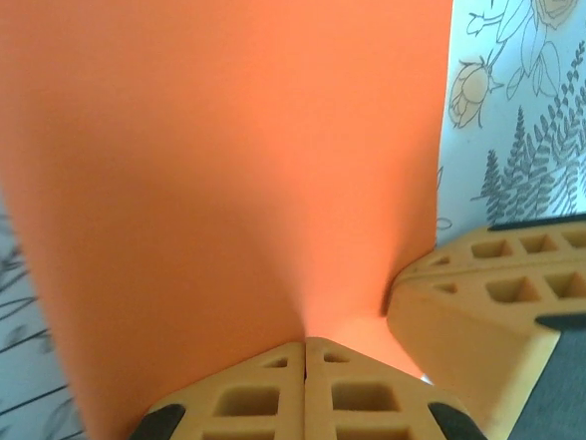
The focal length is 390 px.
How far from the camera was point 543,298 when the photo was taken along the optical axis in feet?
0.281

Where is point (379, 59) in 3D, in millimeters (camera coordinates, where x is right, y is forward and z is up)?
(18, 81, 34)

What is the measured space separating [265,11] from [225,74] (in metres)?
0.012

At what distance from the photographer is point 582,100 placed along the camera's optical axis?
6.14 inches

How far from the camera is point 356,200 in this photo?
0.089 m

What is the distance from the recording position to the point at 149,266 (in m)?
0.063

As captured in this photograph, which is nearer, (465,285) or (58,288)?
(58,288)

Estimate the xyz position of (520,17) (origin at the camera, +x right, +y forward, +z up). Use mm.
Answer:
(66, 110, 58)

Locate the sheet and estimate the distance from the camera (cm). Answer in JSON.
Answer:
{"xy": [221, 174], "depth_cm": 6.6}

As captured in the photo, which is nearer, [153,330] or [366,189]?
[153,330]

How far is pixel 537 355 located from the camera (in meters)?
0.078

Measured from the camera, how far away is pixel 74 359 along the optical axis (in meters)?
0.061

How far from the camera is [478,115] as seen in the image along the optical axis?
0.112m

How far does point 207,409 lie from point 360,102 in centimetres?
6.4

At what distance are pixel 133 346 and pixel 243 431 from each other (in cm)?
2.3

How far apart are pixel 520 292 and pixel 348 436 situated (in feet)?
0.199

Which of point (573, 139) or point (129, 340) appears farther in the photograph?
point (573, 139)

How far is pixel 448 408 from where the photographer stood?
0.061 metres
